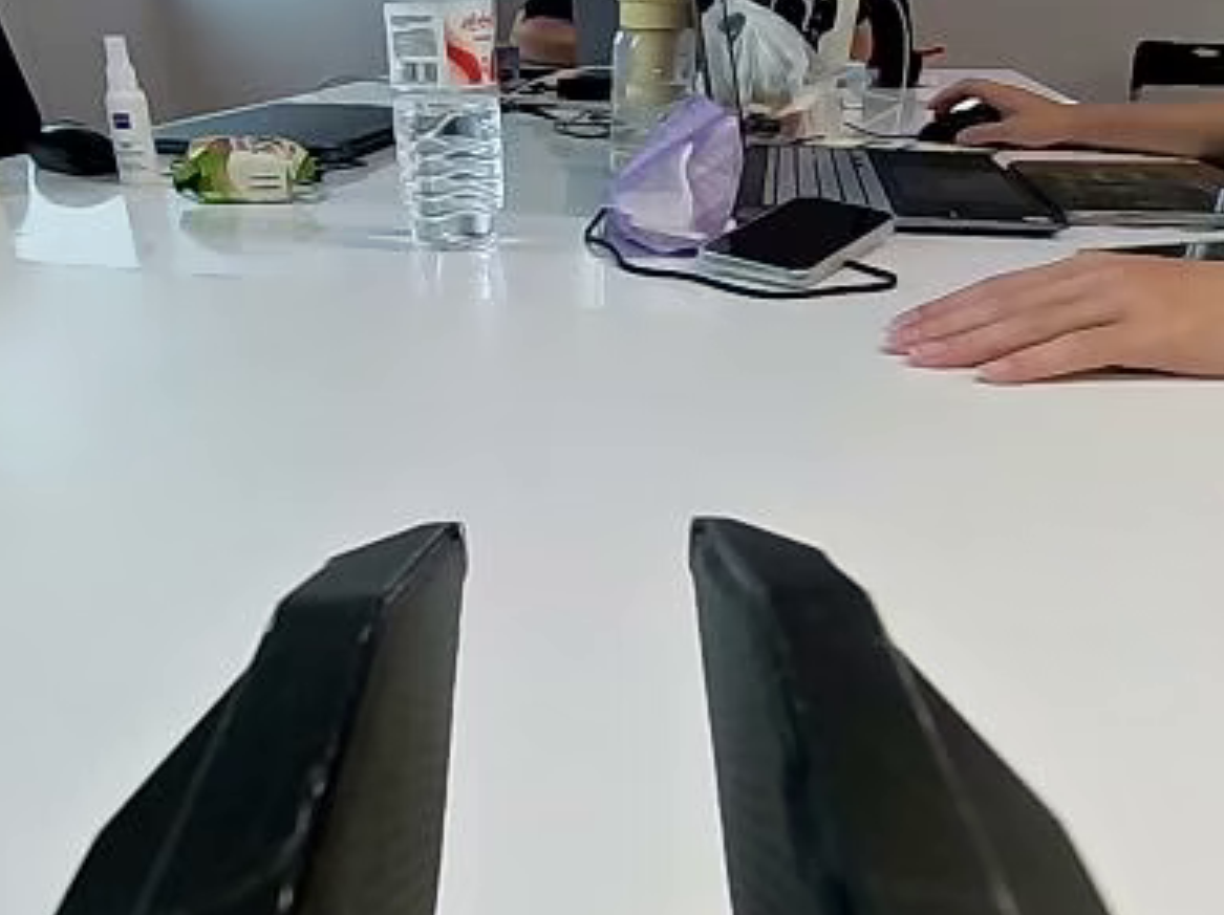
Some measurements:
In reality, the purple bag at 674,193 is 7.0 cm wide.
In the real world, the longest dimension of the purple bag at 674,193 is about 10.2 cm.
The z-distance from the camera to the purple bag at 674,193 is 59.5 cm.
